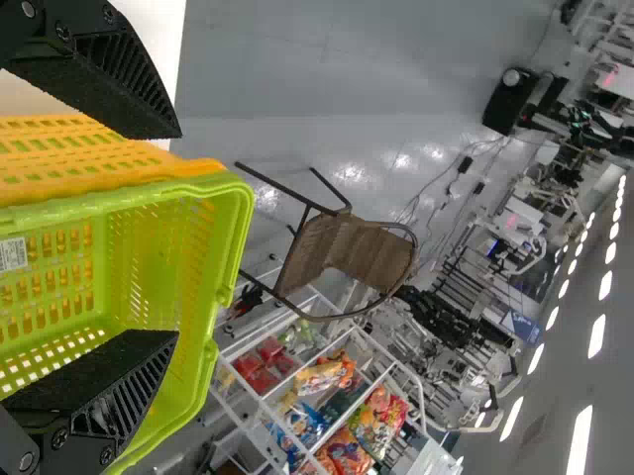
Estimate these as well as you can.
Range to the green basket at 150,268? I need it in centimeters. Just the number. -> 43.2
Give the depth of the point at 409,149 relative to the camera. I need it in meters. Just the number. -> 2.997
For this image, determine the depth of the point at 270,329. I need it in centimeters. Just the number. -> 197.9
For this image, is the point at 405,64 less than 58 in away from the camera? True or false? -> false
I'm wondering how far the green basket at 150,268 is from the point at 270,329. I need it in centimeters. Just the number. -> 161.1
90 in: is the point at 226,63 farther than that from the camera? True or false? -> false
